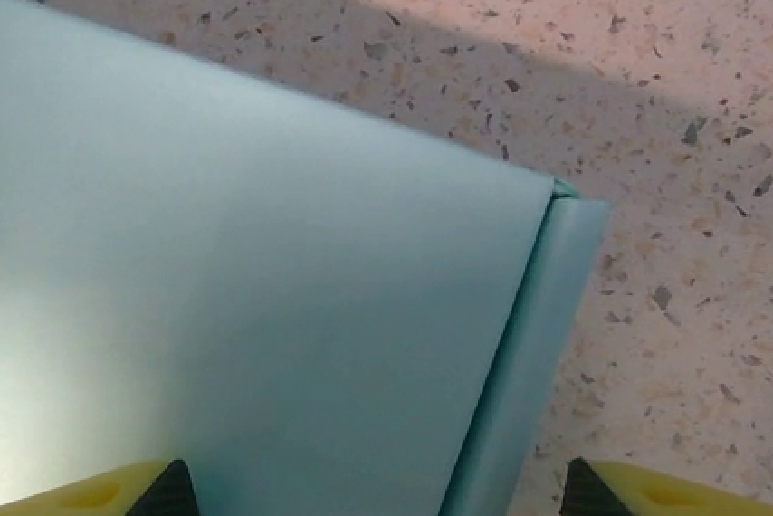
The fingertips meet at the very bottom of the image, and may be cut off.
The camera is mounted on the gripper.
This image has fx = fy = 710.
Question: What is the distance that the fingertips are from the box seen at x=84, y=248?
Answer: Around 2.1 inches.

